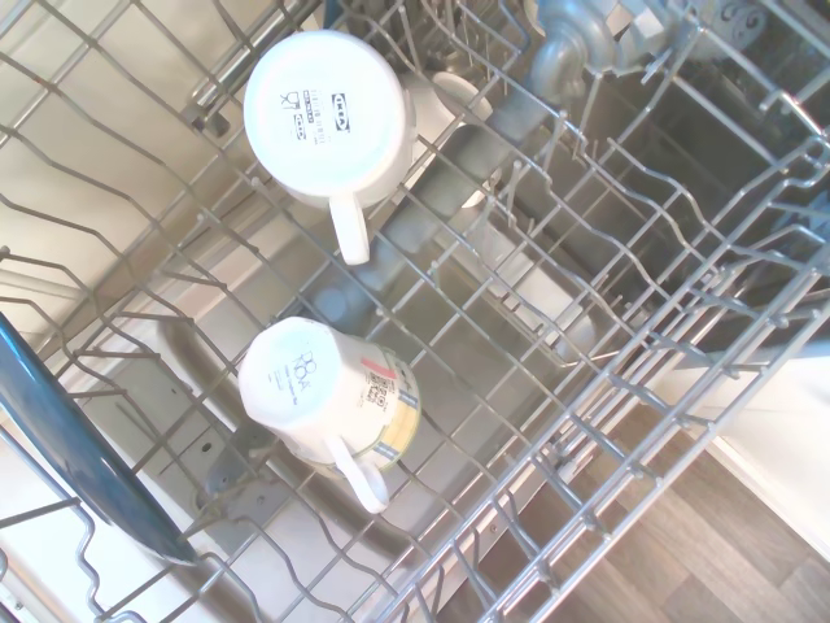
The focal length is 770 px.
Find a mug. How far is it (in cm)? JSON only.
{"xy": [332, 392], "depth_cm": 39.0}
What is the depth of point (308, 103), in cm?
43.1
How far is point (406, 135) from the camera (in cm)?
44.1
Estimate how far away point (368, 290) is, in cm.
51.5
